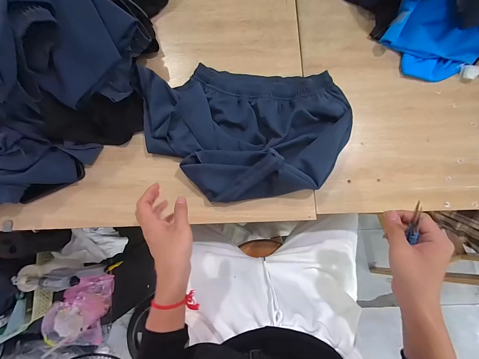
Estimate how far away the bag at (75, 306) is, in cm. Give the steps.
Edges: (85, 276), (85, 345)
Real span ≈ 21.9 cm
Span in pixels = 345 - 276 = 69 px
Focal length ≈ 220 px
Distance = focal length × real span / span in pixels = 220 × 21.9 / 69 = 69.8 cm
